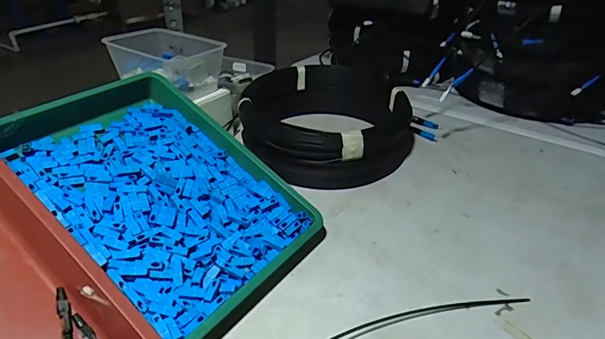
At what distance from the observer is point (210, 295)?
1.321 ft

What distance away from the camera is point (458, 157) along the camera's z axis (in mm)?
663

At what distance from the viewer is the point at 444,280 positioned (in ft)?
1.500

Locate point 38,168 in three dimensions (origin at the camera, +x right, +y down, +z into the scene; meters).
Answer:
(-0.281, -0.001, 0.448)

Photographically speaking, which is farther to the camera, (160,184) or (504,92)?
(504,92)

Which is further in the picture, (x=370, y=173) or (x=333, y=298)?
(x=370, y=173)

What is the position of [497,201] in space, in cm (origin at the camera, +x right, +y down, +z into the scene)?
(26.4, 4.3, 57.0)

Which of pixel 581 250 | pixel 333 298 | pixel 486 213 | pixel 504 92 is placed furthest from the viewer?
pixel 504 92

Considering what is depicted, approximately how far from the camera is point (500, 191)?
591 millimetres

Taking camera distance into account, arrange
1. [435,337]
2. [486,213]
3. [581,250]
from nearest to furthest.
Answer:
[435,337] → [581,250] → [486,213]

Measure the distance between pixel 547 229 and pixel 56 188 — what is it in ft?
1.862

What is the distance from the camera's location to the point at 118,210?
440 mm

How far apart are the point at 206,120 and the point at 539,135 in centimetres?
57.4

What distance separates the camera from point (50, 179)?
0.443m

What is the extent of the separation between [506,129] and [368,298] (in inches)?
19.42

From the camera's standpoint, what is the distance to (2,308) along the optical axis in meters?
0.359

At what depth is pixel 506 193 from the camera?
1.924 ft

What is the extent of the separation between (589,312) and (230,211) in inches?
15.17

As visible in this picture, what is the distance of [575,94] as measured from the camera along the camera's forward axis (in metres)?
0.679

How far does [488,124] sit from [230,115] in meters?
0.471

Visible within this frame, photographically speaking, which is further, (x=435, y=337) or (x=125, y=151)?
(x=125, y=151)

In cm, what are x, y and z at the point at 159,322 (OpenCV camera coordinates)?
(-12.6, 13.5, 37.0)

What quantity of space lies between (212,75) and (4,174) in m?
0.353
